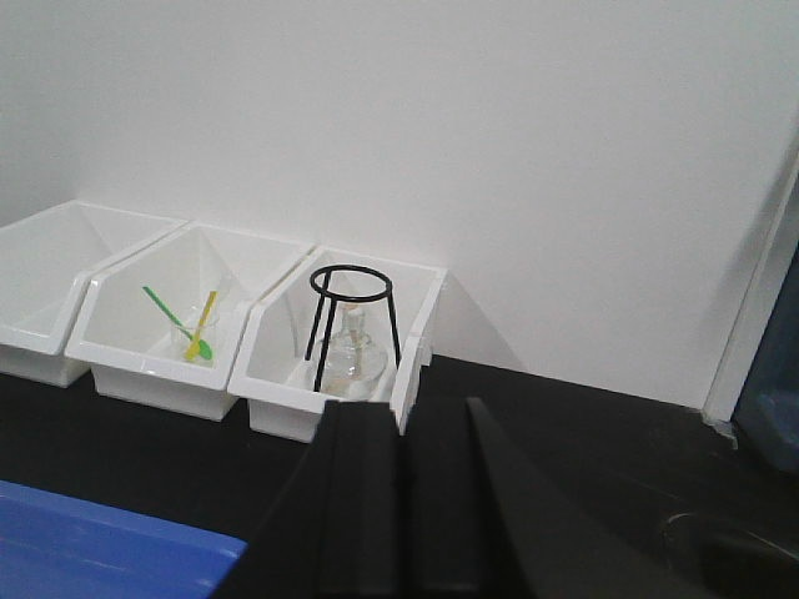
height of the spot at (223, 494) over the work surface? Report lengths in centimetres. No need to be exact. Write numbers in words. zero centimetres
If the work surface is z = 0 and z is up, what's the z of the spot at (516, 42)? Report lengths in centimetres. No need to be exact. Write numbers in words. thirty-six centimetres
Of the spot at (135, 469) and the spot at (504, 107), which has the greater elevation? the spot at (504, 107)
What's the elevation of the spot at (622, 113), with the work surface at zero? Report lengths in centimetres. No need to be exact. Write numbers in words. thirty-one centimetres
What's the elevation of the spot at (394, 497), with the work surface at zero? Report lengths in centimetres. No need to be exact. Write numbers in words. thirty-one centimetres
